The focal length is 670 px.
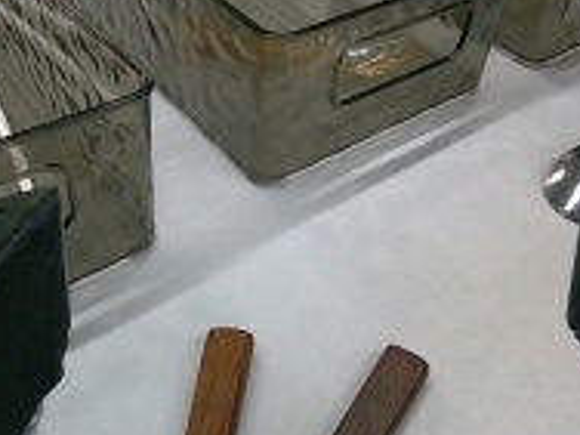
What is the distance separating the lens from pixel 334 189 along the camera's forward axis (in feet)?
0.977

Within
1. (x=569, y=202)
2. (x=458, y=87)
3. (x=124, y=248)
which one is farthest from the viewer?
(x=458, y=87)

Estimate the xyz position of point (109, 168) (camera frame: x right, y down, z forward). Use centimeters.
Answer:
(-6.1, -1.7, 22.3)

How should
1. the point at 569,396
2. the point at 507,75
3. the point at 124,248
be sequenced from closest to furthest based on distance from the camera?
1. the point at 569,396
2. the point at 124,248
3. the point at 507,75

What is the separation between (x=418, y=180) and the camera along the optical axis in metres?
0.307

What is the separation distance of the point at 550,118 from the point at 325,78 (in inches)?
5.61

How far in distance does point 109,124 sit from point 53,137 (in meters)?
0.019

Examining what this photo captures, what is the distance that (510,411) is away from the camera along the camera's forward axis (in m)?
0.229

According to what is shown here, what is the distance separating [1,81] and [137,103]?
15.0 cm

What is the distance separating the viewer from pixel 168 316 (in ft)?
0.801

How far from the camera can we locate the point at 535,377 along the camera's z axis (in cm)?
23.9

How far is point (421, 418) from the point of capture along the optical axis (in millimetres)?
225

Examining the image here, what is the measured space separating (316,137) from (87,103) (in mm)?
98

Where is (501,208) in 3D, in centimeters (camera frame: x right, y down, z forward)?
(9.3, -0.4, 29.8)

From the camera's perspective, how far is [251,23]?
248 millimetres

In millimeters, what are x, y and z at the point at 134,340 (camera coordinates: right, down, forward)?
(-55, 43, 236)

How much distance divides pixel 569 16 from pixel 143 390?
297 mm

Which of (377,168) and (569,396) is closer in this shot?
(569,396)

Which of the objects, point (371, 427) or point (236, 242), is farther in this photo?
point (236, 242)

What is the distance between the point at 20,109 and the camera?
0.311 metres

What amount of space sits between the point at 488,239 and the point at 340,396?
101 mm

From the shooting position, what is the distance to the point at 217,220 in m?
0.279
